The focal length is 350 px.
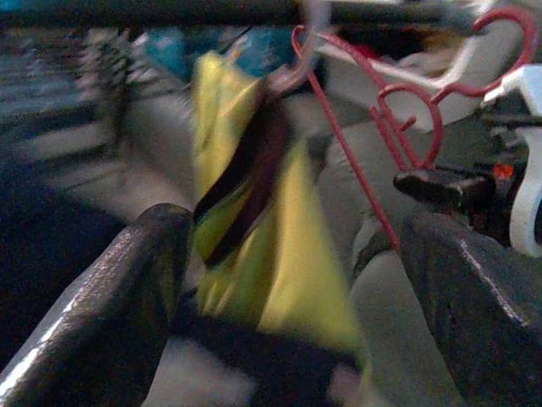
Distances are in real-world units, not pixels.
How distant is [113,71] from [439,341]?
1165 millimetres

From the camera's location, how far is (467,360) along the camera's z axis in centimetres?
7.0

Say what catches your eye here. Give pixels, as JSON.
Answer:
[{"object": "green garment", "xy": [246, 220]}]

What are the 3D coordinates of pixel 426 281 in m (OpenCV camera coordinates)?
(0.038, 0.020, 0.087)

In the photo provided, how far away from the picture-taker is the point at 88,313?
0.057 metres

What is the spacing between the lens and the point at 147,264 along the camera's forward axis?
0.068 m

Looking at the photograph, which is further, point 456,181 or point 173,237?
point 456,181

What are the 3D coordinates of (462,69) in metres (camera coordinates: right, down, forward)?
(0.366, -0.257, 0.666)

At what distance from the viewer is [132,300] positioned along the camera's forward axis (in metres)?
0.063

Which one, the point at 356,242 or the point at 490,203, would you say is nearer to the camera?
the point at 490,203

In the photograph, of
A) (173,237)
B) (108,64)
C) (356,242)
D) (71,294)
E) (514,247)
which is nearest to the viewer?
(71,294)

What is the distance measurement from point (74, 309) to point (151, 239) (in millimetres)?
21

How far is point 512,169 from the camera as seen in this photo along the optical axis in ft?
0.763

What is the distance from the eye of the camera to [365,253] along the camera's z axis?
70.8cm

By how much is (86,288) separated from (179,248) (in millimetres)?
29

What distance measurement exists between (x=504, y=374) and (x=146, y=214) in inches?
3.26

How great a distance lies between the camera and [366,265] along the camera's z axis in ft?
2.351

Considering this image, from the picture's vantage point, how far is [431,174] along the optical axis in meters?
0.275
